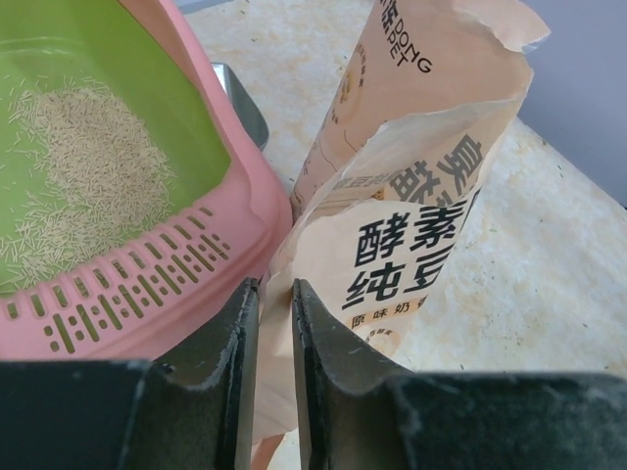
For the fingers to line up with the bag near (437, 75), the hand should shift 0.071 meters right.
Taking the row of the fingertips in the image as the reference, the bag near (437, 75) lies above it.
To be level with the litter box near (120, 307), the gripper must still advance 0.043 meters.
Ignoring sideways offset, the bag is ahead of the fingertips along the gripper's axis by 0.092 meters.
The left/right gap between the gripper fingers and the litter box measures 0.090 meters left.
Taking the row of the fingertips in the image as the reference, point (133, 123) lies above it.
